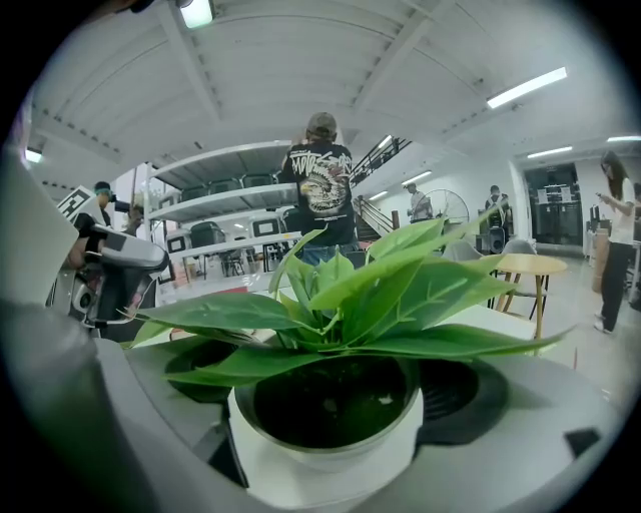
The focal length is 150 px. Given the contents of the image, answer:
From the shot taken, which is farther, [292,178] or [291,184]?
[291,184]

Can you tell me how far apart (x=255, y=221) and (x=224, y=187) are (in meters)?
0.464

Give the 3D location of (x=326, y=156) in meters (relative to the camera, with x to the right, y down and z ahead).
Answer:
(0.014, -0.569, 0.769)

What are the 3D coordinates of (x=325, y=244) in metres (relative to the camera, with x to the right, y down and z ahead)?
(0.008, -0.067, 0.861)

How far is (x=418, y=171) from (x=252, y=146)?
4.844 meters

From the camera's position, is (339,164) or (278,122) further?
(278,122)

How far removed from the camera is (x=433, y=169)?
135.87 inches

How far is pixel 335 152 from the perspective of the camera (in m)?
0.776

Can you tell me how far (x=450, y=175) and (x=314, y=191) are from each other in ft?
14.462

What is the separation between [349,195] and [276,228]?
803mm

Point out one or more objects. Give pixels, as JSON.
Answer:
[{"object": "white round pot", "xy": [321, 471]}]

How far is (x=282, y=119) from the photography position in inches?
69.56

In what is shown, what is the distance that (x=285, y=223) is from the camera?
1.406 metres

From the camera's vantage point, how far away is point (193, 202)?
107.2 cm

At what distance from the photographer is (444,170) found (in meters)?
3.131

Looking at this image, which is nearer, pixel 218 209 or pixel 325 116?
pixel 325 116

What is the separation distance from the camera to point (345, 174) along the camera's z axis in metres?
0.816

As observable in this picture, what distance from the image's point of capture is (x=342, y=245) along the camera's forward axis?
865 millimetres
